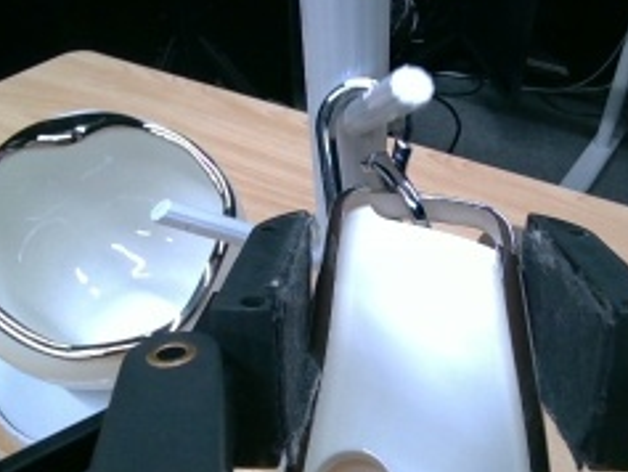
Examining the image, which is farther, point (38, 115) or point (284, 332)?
point (38, 115)

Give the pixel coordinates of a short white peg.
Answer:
(388, 91)

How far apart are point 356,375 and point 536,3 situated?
5.695 feet

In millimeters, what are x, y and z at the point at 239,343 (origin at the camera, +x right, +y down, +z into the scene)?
(-9, 14, 74)

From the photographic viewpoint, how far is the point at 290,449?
0.080 metres

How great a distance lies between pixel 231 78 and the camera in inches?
63.93

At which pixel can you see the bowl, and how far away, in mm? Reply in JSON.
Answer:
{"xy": [88, 234], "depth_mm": 323}

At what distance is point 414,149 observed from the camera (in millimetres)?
475

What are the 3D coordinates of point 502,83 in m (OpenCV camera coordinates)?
(0.599, -0.485, 1.784)

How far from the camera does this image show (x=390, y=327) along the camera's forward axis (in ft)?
0.290

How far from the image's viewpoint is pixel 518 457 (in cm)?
7.6

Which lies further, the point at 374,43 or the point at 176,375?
the point at 374,43

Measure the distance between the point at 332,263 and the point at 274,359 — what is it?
0.026 meters

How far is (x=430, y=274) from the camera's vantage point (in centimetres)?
9.4

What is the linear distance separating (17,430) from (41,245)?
0.090 meters

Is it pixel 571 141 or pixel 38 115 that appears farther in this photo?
pixel 571 141

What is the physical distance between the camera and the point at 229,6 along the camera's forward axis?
5.147 feet

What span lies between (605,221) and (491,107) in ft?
5.096

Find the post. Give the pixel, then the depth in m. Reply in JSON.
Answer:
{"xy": [343, 3], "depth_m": 0.122}

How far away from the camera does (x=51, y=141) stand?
271mm
